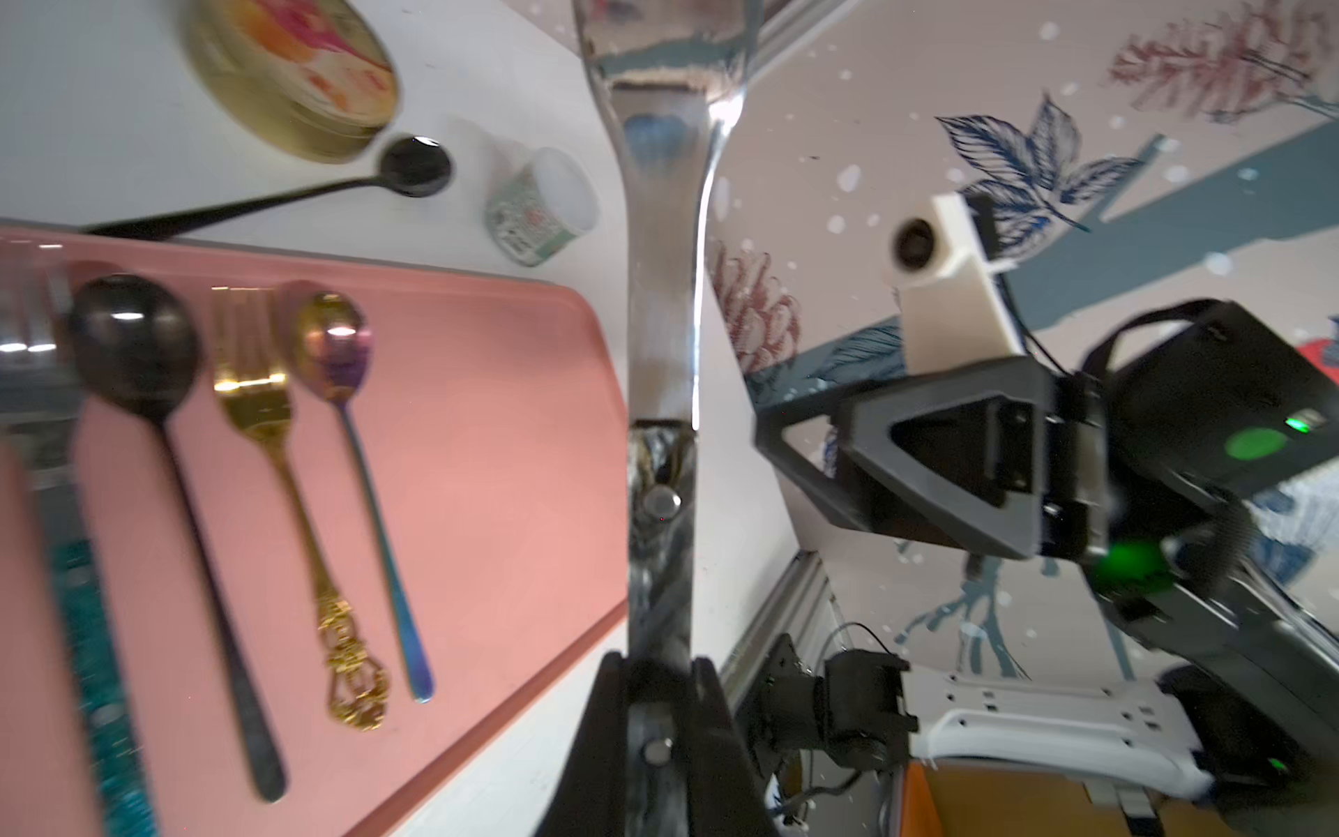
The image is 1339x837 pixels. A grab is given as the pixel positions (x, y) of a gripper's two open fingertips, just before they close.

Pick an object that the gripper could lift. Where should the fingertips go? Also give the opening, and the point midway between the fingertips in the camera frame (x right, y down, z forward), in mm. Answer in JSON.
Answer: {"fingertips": [[266, 358], [372, 328]], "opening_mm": 57, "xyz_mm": [-184, -34, 257]}

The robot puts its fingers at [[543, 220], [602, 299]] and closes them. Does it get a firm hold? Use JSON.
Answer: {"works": false, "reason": "finger_hits_object"}

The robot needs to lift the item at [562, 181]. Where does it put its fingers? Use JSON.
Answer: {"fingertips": [[508, 157], [578, 255]]}

